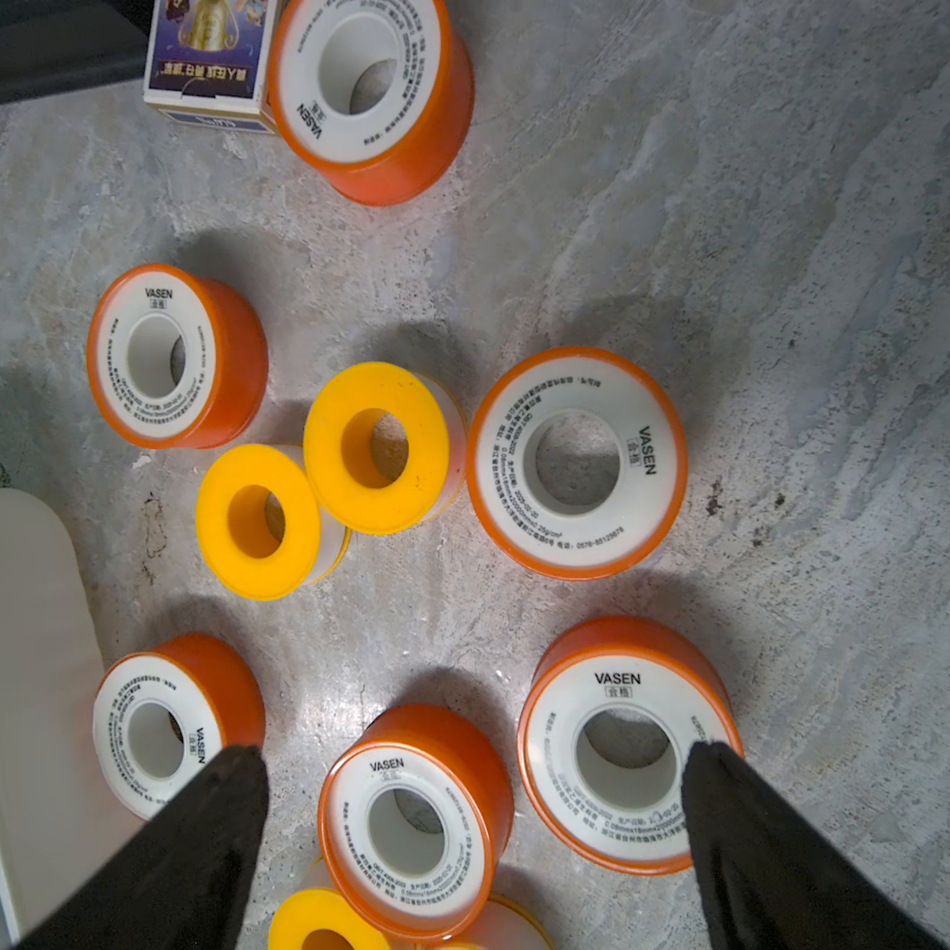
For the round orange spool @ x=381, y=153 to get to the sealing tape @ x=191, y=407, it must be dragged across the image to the left.
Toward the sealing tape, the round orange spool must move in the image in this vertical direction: down.
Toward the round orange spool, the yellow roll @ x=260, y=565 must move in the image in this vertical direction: up.
